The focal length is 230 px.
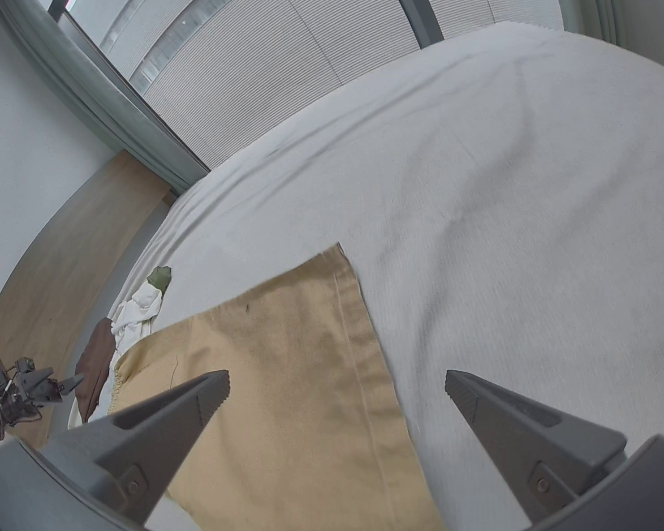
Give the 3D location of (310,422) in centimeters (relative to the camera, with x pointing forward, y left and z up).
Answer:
(15.4, 1.6, -11.7)

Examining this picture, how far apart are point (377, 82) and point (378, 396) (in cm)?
76.8

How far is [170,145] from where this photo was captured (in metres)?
1.02

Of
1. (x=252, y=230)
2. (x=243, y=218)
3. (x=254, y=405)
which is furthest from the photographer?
(x=243, y=218)

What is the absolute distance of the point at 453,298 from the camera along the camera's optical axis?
150 millimetres

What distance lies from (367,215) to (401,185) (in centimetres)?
5.4

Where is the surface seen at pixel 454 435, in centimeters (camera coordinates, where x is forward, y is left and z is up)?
(10.4, -6.8, -9.6)

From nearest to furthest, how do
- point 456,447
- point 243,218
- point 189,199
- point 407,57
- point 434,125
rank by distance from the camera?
point 456,447 < point 434,125 < point 243,218 < point 407,57 < point 189,199

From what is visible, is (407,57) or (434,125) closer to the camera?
(434,125)

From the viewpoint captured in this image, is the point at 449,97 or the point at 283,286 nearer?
the point at 283,286

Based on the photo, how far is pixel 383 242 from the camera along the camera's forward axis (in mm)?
216

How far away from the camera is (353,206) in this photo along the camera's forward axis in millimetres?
275

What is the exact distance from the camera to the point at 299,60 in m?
0.82

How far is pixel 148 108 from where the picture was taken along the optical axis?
91.4 centimetres

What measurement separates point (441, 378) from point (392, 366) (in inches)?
1.32

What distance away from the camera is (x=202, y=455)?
7.35 inches

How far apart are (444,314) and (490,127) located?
0.25 metres

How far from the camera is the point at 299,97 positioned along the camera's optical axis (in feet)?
3.12

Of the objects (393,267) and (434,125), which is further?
(434,125)

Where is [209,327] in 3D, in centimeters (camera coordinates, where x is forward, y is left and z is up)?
(27.1, 15.5, -8.0)

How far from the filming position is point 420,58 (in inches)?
21.46

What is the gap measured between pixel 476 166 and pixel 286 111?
1.10 m

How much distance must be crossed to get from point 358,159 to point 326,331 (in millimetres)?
266
